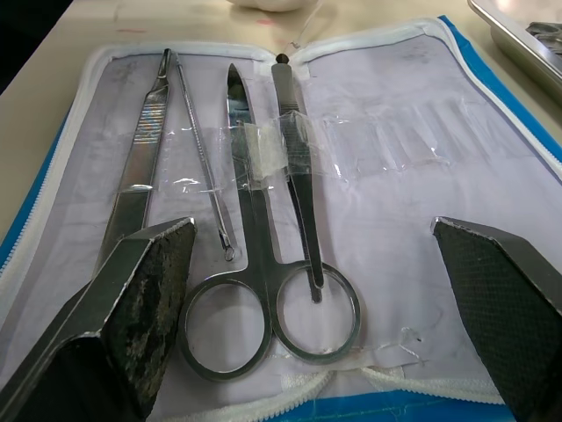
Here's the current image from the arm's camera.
### Compare pixel (x=433, y=229) with pixel (x=121, y=264): which one is closer to the camera?
For pixel (x=433, y=229) versus pixel (x=121, y=264), closer to the camera is pixel (x=121, y=264).

### Taking 0.24 m as the threshold, is the thin probe near (x=206, y=168) beyond it from the camera?
no

### How far do you reckon pixel (x=328, y=217) is from the thin probe near (x=206, y=168), in metres? No need to be exact.
From pixel (x=328, y=217) to the thin probe near (x=206, y=168) it is 0.04 m.

